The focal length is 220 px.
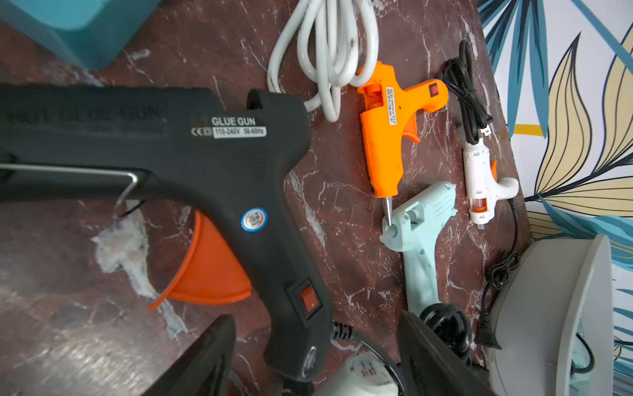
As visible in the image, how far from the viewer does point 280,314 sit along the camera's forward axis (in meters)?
0.110

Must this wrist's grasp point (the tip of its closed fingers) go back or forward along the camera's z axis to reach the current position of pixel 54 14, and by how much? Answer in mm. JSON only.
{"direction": "back", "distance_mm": 18}

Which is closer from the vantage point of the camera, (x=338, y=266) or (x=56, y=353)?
(x=56, y=353)

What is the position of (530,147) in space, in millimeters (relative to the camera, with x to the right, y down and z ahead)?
(378, -82, 391)

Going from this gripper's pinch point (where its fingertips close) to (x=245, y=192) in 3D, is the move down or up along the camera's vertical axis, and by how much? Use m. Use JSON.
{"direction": "up", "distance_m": 0.052}

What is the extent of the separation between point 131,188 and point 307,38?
124mm

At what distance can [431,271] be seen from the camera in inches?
8.29

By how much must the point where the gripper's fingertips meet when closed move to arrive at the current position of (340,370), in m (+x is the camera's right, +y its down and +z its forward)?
(0.014, 0.045, 0.036)

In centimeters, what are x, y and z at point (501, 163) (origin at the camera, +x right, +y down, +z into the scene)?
(29.8, -5.0, 35.7)

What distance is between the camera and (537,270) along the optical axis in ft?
1.121

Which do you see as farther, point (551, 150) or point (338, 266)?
point (551, 150)

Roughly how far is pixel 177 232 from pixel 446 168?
283mm

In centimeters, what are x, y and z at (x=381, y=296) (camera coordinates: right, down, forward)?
(6.3, 9.0, 21.3)

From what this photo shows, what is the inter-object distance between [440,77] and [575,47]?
21.5 centimetres

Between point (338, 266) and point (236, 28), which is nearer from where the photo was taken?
point (236, 28)

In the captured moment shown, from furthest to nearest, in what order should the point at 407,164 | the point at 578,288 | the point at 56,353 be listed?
the point at 578,288
the point at 407,164
the point at 56,353

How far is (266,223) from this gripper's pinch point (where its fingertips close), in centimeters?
4.7

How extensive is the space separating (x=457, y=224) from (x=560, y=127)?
252 mm

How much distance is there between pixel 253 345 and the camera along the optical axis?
0.489ft

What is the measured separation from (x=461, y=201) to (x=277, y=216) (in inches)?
10.90

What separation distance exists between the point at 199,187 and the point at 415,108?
18.7 cm

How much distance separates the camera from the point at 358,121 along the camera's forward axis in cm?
19.4

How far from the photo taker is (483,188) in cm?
27.8

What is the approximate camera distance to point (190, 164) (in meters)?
0.095

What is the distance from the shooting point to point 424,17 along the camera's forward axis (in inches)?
9.48

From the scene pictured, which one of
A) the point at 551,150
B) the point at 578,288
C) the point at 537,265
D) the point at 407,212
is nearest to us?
the point at 407,212

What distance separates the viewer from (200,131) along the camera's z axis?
0.320 feet
